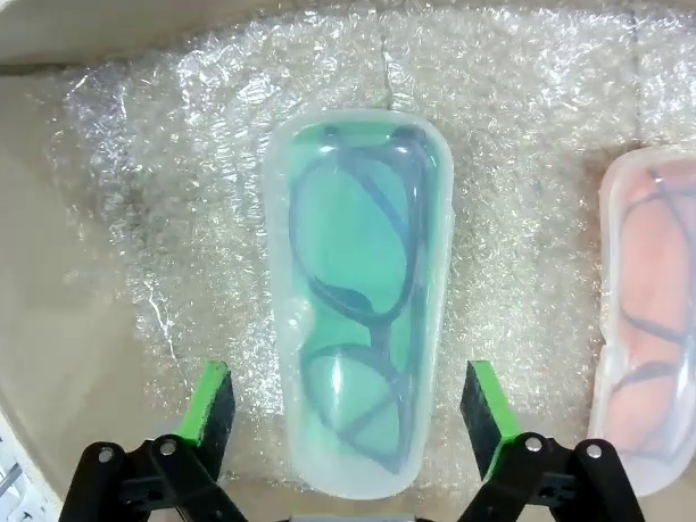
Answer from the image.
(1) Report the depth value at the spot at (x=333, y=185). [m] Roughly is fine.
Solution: 0.14 m
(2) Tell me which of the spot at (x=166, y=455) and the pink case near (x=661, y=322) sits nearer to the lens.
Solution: the spot at (x=166, y=455)
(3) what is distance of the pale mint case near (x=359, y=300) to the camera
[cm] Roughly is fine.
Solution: 16 cm
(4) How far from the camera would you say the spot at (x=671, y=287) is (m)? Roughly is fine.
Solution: 0.12 m
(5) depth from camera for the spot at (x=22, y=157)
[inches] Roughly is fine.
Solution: 5 in
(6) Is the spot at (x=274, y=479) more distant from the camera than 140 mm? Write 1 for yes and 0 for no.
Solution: 1
